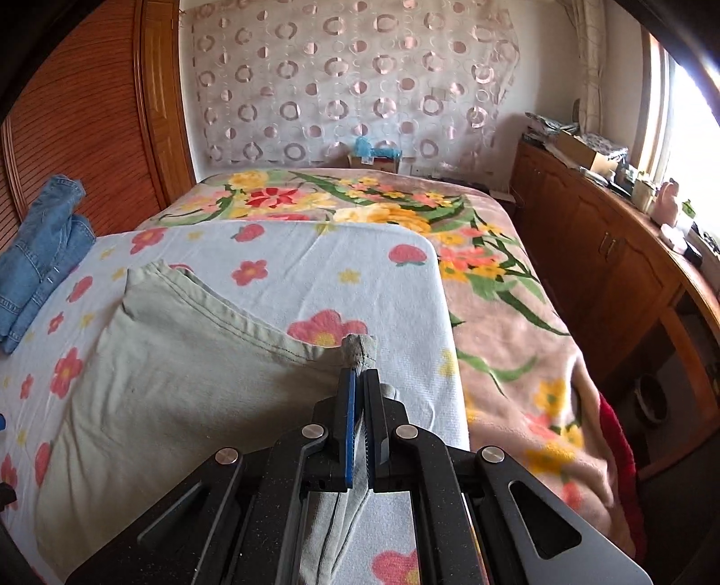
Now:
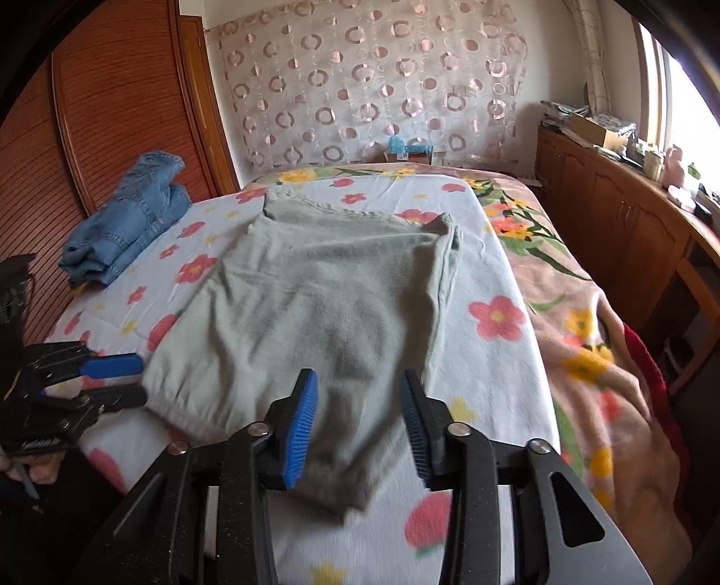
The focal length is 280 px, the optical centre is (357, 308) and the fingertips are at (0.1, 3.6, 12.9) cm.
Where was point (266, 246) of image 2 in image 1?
[109, 385]
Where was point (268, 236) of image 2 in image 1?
[115, 360]
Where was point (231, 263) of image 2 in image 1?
[77, 406]
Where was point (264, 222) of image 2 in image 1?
[120, 324]
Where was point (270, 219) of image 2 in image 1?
[129, 318]
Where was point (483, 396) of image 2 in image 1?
out of view
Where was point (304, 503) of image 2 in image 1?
out of view
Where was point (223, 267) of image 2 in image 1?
[75, 409]
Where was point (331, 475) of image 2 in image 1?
out of view
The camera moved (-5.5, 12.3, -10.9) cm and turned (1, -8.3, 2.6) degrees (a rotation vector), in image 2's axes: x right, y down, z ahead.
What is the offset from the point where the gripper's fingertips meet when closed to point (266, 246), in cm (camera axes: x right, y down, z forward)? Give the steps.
In image 1: (109, 385)
Lens distortion: too large to triangulate
Estimated depth ≈ 28.0 cm
Right of the camera ≈ -9.6 cm
Down from the camera ≈ -6.5 cm
Offset = (right, down, depth) - fingertips = (-9.6, -6.5, 28.0) - (0.1, 3.6, 12.9) = (-9.7, -10.1, 15.1) cm
Is that point where the fingertips would close? no
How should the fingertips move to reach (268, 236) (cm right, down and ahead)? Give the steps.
In image 1: (115, 360)
Lens distortion: too large to triangulate
Estimated depth ≈ 29.2 cm
Right of the camera ≈ -9.8 cm
Down from the camera ≈ -8.0 cm
Offset = (right, down, depth) - fingertips = (-9.8, -8.0, 29.2) - (0.1, 3.6, 12.9) = (-9.9, -11.6, 16.3) cm
Is that point where the fingertips would close? no
